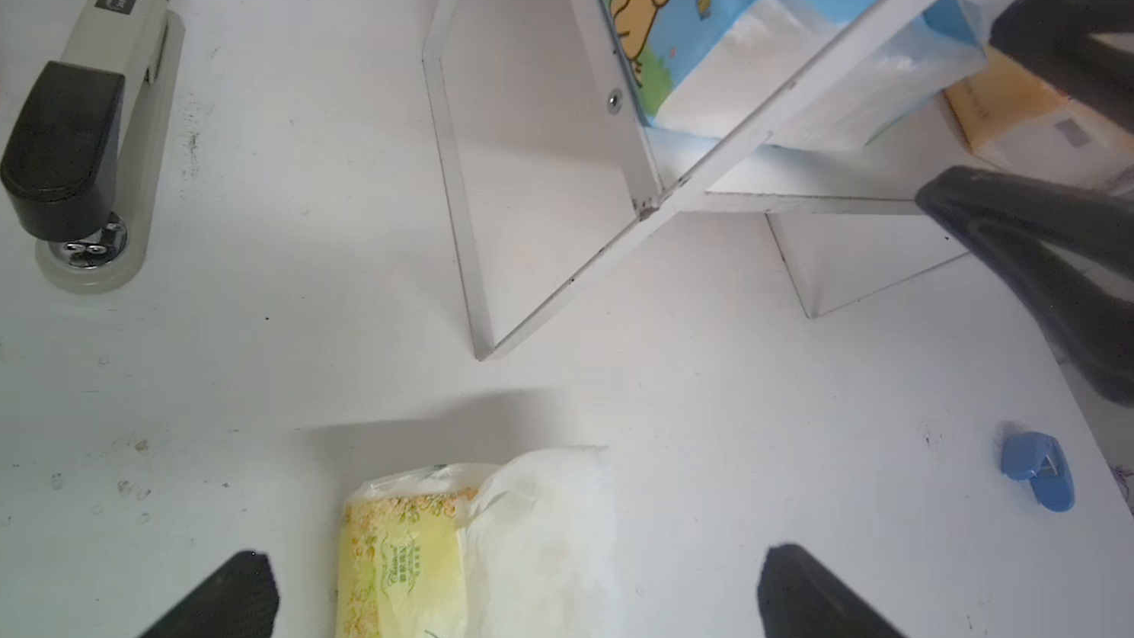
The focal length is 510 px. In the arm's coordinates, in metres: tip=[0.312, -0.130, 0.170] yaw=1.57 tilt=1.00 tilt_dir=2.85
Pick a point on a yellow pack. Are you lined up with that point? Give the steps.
Yellow pack: pixel (409, 582)
Going straight down, the gripper lands at: (393, 565)
Offset right in the image ≈ 0.007 m
Offset up in the image ≈ -0.006 m
Image right, in the arm's axes = (cos(yaw), sin(yaw)) = (cos(1.57), sin(1.57)) = (0.001, 1.000)
Image up, in the arm's axes = (-sin(yaw), cos(yaw)) = (-1.000, 0.001)
Move = offset right · image right + offset up · image up = 0.007 · (0.001, 1.000) + (-0.006) · (-1.000, 0.001) = (0.006, 0.007) m
Target = tip + move = (0.312, -0.130) + (0.006, 0.007) = (0.318, -0.123) m
Distance to move = √(0.006² + 0.007²) = 0.009 m
Lined up (within 0.02 m)? 0.009 < 0.02, so yes
